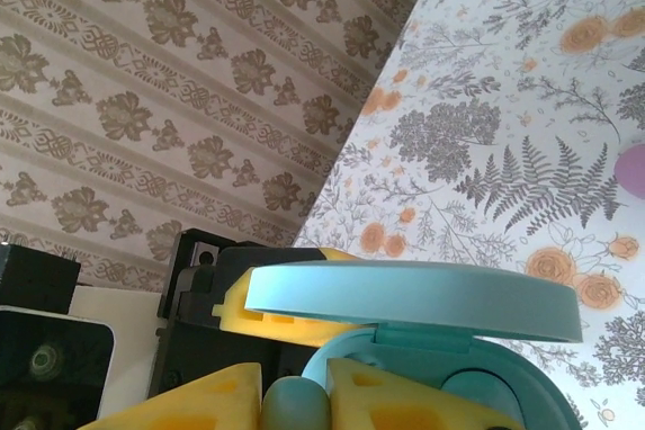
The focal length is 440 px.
> Would a person carrying the teal-green earbud over to the lid have to move it toward the right or the left side of the photo? Format: JSON
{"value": "right"}
> On screen, is the teal-green earbud positioned down or up compared with the lid? Format: JSON
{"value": "down"}
